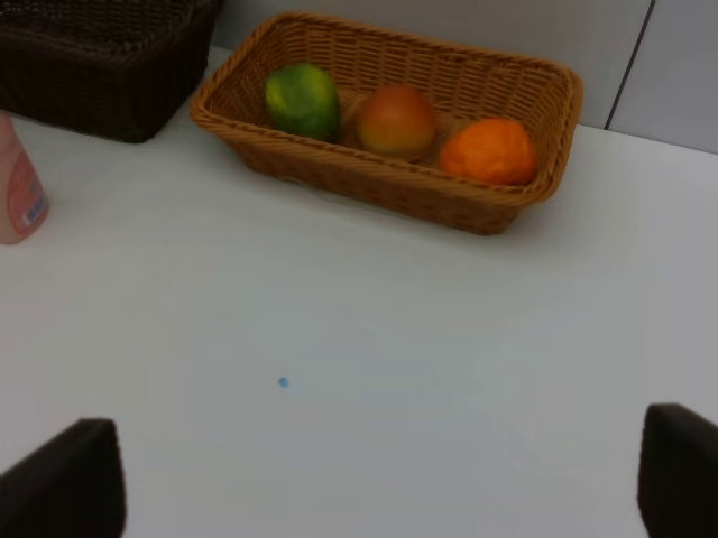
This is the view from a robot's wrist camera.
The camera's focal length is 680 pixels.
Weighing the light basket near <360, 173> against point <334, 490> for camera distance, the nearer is point <334, 490>.
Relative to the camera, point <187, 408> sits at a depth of 16.5 in.
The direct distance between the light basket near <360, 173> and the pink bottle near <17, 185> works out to 9.4 in.
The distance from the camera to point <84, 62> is 20.0 in.
